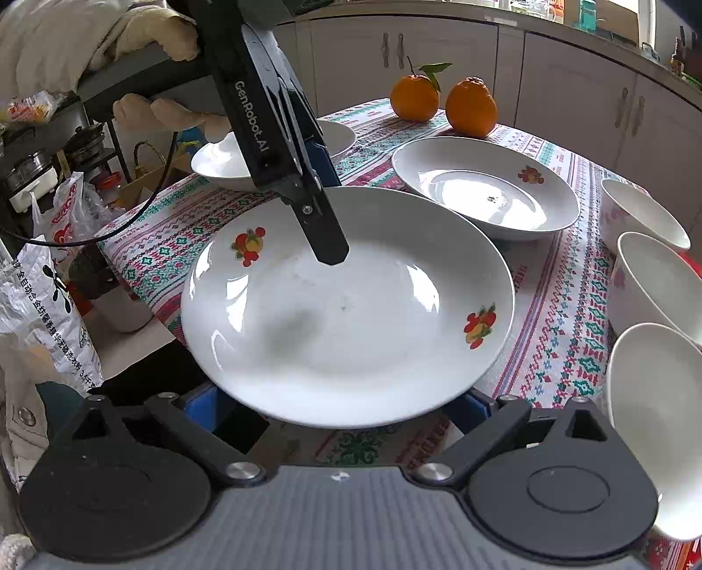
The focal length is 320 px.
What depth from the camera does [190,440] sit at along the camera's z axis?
6.5 cm

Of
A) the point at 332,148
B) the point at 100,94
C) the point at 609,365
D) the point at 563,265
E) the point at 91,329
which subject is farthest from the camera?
the point at 91,329

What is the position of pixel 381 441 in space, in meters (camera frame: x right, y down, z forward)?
(0.019, 0.063, 0.136)

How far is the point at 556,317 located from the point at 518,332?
35 millimetres

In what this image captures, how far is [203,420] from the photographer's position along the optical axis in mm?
98

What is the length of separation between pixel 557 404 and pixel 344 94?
1.348 meters

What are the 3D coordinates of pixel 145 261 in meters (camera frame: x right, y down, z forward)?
(-0.161, -0.032, 0.235)

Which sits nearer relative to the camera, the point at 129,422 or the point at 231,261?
the point at 129,422

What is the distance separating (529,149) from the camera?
1.310 ft

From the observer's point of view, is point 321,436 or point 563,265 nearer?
point 321,436

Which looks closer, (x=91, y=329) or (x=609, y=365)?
(x=609, y=365)

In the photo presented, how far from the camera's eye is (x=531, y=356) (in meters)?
0.164

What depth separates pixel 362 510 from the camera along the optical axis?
0.151ft

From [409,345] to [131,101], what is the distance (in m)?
0.217

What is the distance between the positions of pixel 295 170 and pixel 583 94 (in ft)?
3.534

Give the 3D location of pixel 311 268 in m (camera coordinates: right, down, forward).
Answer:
(-0.018, -0.020, 0.204)

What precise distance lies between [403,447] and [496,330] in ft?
0.217

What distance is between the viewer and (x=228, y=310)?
0.539ft

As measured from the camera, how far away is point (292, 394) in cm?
12.6

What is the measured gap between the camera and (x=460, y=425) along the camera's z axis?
10.8 cm

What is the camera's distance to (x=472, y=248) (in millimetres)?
171

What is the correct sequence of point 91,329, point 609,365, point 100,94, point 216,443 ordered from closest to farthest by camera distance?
1. point 216,443
2. point 609,365
3. point 100,94
4. point 91,329

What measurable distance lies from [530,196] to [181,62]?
0.322m
